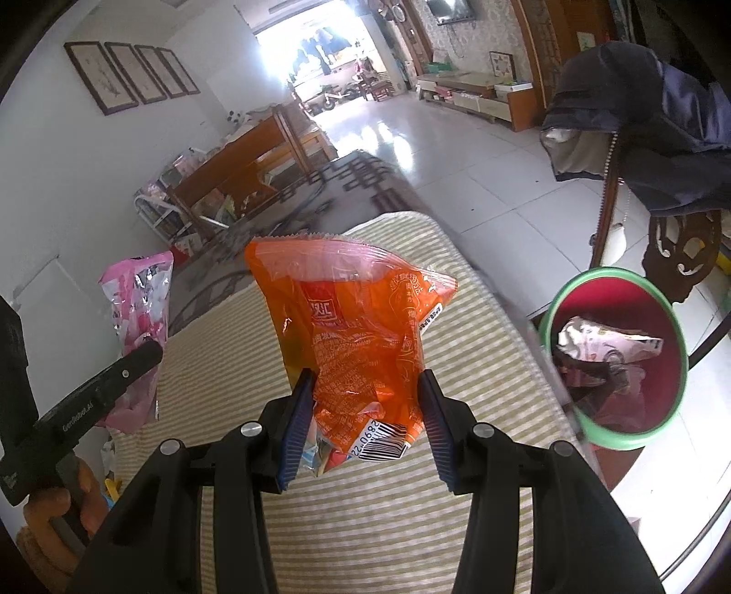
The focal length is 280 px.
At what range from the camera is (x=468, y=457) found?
66 mm

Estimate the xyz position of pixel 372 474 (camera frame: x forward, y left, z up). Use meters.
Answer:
(0.216, -0.006, -0.147)

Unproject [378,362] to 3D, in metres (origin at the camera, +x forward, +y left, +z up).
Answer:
(0.110, -0.005, -0.022)

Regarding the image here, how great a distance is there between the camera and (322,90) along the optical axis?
4015 mm

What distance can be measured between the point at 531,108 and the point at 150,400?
9.148 ft

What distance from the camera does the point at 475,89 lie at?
1.914 m

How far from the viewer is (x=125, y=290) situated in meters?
0.159

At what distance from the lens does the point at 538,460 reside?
62mm

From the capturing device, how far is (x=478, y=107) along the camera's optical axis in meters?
2.027

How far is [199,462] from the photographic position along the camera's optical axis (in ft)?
0.203

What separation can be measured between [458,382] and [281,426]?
0.194 metres

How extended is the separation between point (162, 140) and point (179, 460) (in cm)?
200.5

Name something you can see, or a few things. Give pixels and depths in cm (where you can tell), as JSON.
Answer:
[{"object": "orange wrapper", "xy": [361, 320], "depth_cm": 11.1}, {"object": "dark jacket", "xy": [640, 114]}]

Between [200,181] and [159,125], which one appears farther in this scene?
[159,125]

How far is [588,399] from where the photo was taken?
0.295 m

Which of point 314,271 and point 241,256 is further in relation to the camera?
point 241,256

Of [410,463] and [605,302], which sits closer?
[410,463]

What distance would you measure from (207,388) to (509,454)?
0.418 metres
